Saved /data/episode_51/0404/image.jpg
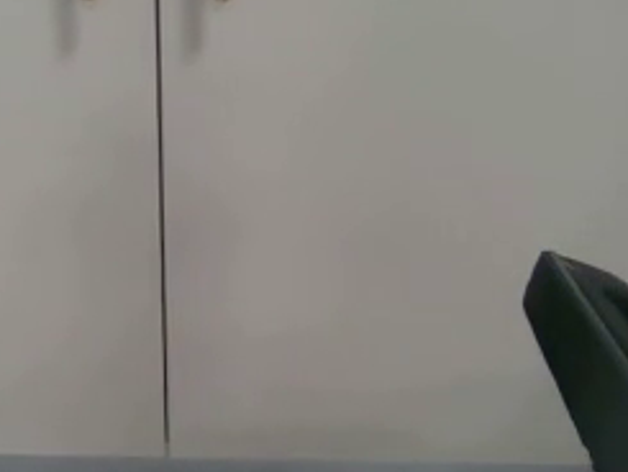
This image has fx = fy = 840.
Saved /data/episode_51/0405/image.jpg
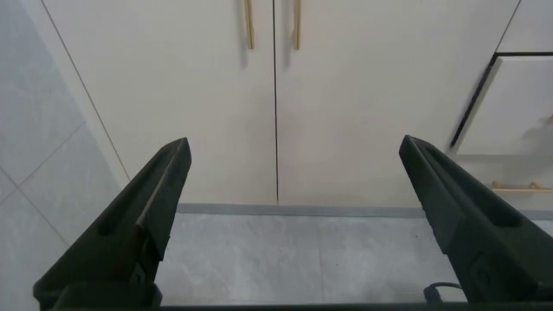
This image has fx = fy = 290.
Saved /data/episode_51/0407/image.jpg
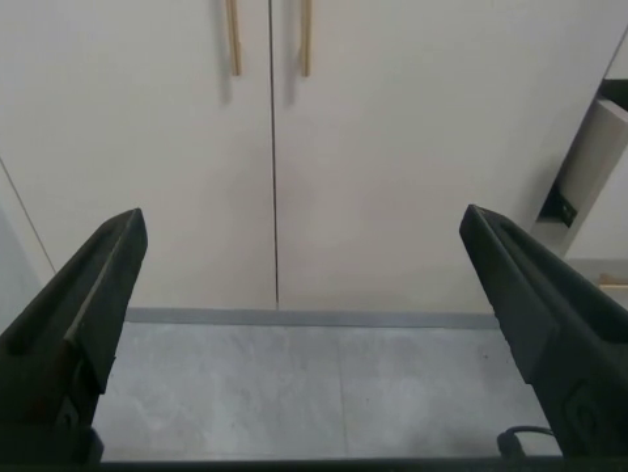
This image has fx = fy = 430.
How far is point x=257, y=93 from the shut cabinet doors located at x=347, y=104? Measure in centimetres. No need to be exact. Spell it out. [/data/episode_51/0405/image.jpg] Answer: nineteen centimetres
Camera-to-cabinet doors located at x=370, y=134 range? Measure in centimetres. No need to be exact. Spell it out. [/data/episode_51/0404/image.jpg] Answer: sixty-one centimetres
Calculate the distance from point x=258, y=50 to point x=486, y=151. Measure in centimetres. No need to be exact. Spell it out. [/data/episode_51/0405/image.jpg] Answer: fifty-seven centimetres
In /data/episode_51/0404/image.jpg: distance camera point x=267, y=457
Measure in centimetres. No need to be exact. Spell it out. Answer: eighty centimetres
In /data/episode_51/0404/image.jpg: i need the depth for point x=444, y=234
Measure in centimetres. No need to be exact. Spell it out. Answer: sixty-seven centimetres
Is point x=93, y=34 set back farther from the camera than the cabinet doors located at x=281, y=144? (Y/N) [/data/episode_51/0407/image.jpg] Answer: N
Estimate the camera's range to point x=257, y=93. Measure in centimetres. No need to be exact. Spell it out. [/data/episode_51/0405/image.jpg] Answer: fifty-nine centimetres
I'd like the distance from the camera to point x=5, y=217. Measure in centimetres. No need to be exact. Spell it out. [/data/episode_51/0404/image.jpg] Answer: sixty-one centimetres
